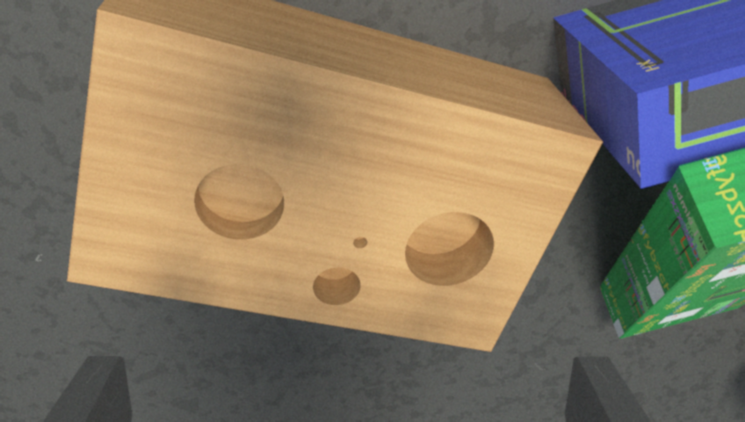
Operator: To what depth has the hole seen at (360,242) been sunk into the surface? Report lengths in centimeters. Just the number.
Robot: 0.5
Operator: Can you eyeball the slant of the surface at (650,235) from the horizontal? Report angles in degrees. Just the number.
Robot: 90
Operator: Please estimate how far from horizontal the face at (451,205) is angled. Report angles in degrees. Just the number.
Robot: 0
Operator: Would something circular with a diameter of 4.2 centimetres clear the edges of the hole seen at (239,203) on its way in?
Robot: no
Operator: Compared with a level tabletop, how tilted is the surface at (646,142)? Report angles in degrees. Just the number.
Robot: 0
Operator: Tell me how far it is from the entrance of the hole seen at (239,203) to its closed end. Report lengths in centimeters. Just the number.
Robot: 1.0
